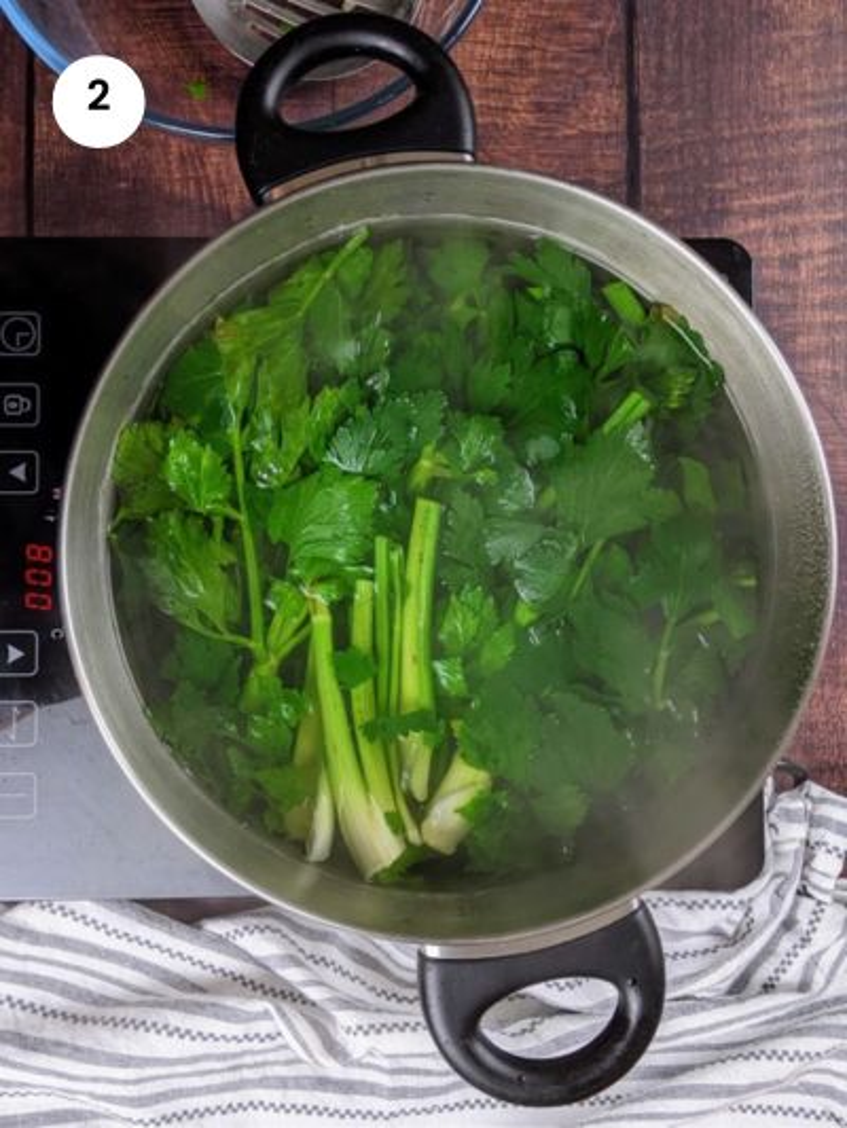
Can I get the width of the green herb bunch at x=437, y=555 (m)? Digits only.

0.216

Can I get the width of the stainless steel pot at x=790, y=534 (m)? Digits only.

0.266

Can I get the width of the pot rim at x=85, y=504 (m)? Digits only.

0.261

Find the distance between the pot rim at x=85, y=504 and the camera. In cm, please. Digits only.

75.2

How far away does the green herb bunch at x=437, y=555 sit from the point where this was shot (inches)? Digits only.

30.9

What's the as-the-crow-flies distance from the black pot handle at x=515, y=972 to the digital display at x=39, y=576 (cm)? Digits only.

23.5

